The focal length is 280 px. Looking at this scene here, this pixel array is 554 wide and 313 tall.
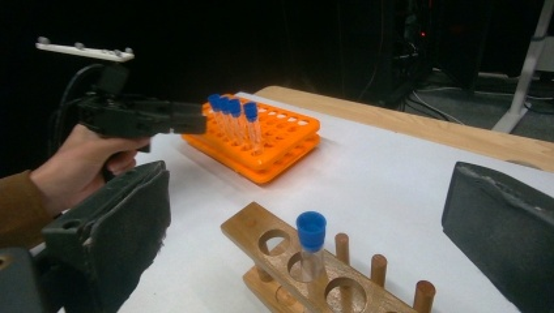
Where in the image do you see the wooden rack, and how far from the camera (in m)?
(332, 270), 0.172 m

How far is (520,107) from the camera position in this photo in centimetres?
134.8

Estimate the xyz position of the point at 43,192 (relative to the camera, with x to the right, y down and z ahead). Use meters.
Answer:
(-0.243, 0.037, 0.295)

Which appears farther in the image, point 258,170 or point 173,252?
point 258,170

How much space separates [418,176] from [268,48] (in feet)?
4.475

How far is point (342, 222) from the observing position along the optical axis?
0.309 meters

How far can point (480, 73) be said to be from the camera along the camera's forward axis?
181.4 cm

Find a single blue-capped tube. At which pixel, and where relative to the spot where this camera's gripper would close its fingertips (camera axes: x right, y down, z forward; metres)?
(311, 252), offset (0.011, 0.045, 0.047)

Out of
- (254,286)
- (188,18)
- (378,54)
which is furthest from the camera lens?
(378,54)

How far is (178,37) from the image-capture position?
3.708 feet

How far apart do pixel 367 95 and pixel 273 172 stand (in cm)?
139.4

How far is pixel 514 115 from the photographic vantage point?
4.466 feet

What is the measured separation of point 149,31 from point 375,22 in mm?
1026

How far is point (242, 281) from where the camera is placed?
274mm

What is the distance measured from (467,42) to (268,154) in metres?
1.568

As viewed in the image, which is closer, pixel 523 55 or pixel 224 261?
pixel 224 261

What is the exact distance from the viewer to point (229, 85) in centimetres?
138.8

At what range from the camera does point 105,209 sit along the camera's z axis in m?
0.063

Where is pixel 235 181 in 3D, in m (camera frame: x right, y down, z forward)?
(-0.057, 0.035, 0.405)
